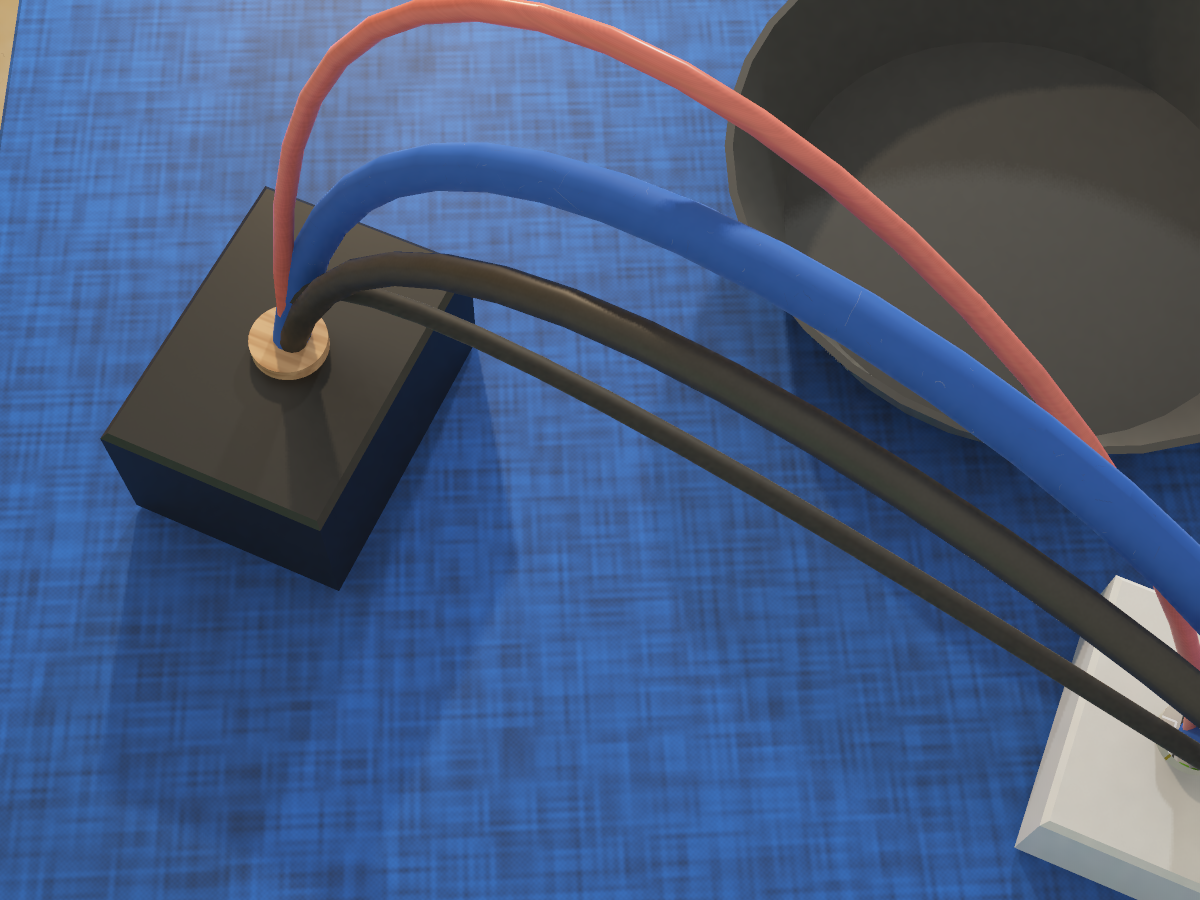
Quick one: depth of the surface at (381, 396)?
20 inches
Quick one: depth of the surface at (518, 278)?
15 inches
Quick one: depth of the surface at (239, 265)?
21 inches
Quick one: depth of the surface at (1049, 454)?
12 inches
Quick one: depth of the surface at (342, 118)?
25 inches
